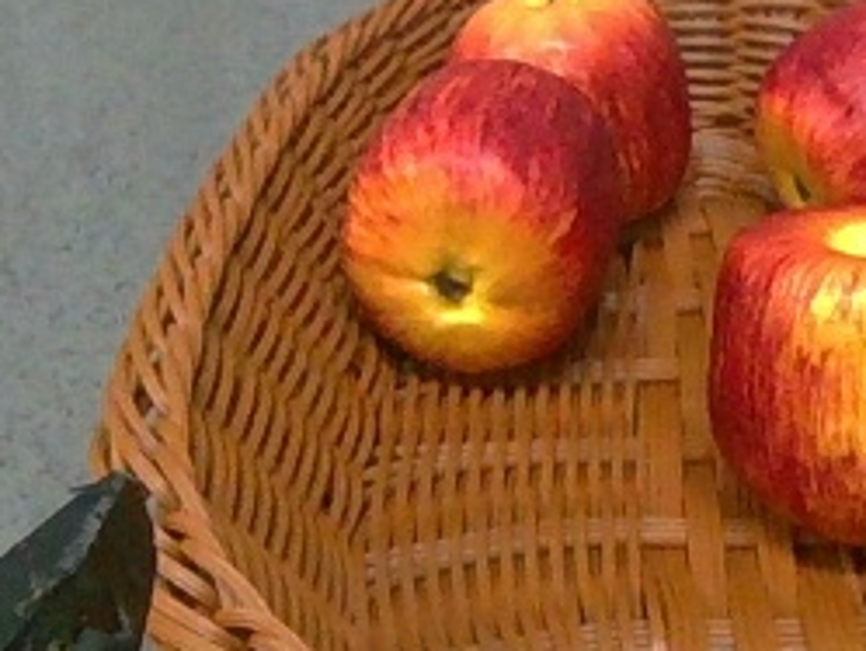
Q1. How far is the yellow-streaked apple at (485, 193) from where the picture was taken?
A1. approx. 0.311 meters

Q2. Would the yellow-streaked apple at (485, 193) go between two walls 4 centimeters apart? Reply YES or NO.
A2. NO

